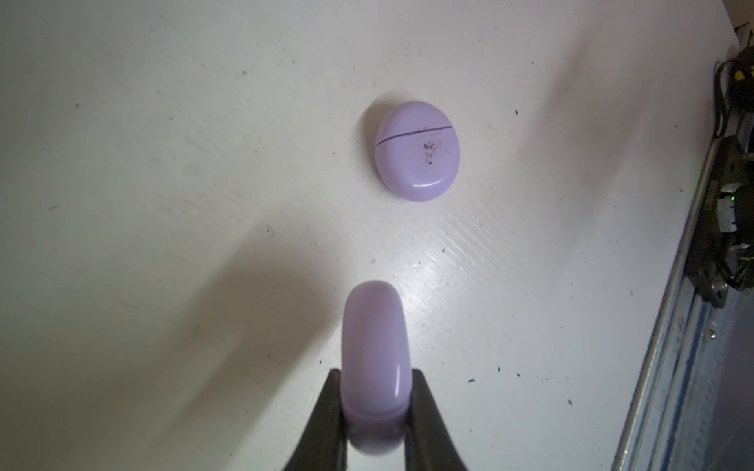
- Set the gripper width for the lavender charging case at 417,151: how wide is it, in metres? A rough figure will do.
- 0.05 metres
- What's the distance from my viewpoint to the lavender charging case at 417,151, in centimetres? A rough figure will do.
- 13 centimetres
